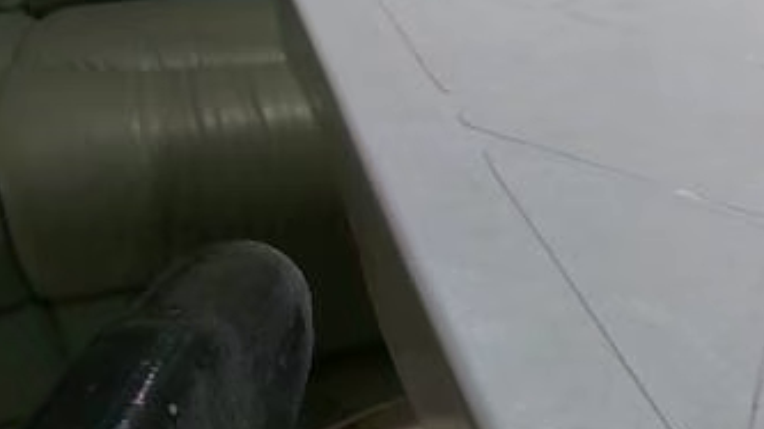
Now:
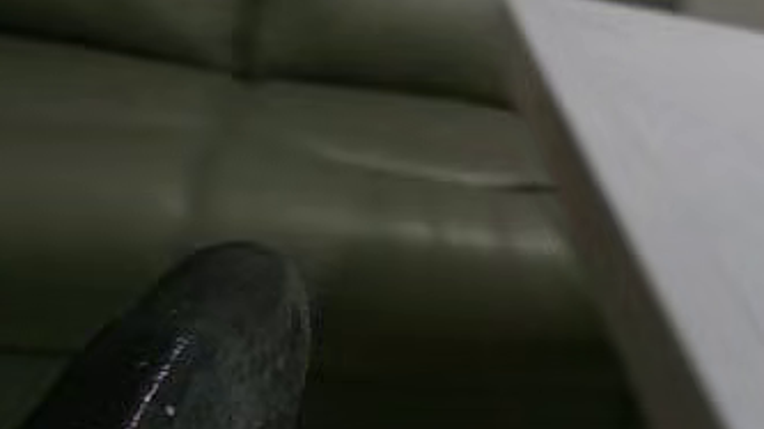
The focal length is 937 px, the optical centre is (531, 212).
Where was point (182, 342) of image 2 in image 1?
on the gripper
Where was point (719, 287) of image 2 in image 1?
[385, 43]
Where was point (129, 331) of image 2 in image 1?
on the gripper
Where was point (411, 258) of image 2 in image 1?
[231, 143]
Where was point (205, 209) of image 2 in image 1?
[1, 147]
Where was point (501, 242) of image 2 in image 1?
[321, 106]
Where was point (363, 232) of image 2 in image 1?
[175, 130]
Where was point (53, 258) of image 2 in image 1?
out of view
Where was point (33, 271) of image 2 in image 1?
out of view
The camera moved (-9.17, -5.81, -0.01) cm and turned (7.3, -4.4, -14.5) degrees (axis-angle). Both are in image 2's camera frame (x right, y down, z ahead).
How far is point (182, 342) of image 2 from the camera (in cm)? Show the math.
Match in image 1: it moves with the camera, so can't triangulate
Depth ≈ 7.4 cm
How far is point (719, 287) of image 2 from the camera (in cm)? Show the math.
Match in image 1: (385, 43)
Lens distortion: small
Corrected for the turn = (385, 43) rotated by (-7.3, 4.4, 14.5) degrees = (490, 142)
Parallax in x = 490 - 719 = -229 px
Pixels from centre = 490 - 531 = -41 px
Depth = (focal length × move right - pixels from centre × move ahead) / parallax = (937 × (-9.17) - (-41) × (-0.01)) / (-229) = (-8592.29 - 0.41) / (-229) = -8592.7 / (-229) = 37.5 cm
